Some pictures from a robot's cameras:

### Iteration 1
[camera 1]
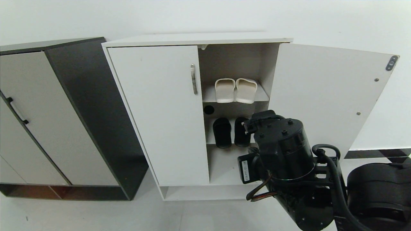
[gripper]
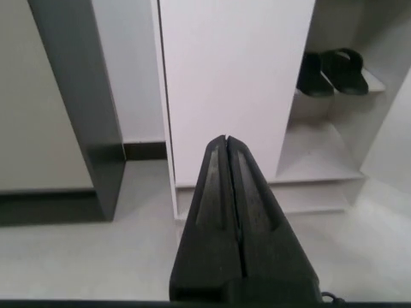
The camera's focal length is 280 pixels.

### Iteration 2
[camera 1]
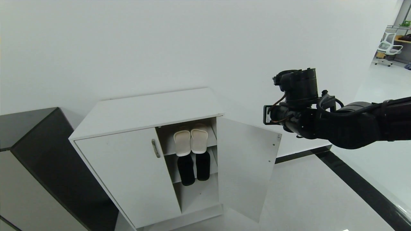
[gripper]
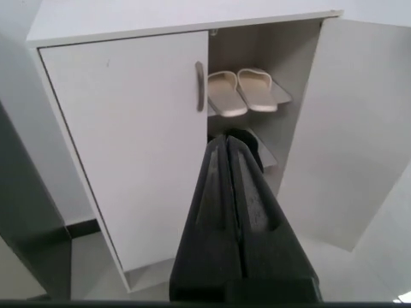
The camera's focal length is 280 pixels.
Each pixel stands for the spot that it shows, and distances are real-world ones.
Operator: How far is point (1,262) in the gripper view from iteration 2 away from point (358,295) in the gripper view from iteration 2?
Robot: That's roughly 91.3 centimetres.
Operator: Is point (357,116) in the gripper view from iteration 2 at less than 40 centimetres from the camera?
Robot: No.
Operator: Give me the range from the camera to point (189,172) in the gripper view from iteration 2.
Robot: Looks like 55.2 centimetres.
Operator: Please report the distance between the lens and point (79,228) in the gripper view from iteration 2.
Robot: Maybe 90.6 centimetres.
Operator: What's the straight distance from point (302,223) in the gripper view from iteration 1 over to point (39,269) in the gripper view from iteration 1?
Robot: Close to 60.3 centimetres.
